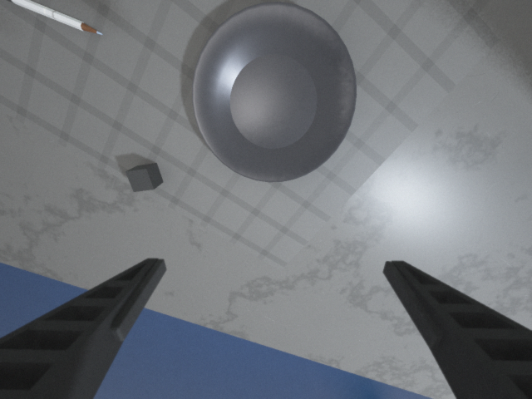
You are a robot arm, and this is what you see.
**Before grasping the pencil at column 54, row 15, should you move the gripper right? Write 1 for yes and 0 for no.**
0

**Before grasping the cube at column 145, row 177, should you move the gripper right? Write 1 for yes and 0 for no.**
0

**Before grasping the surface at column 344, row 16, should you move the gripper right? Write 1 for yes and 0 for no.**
1

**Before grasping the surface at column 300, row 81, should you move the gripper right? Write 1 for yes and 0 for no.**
1

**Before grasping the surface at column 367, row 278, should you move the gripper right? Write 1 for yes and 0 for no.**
1

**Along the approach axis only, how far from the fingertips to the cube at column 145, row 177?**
17.8 centimetres

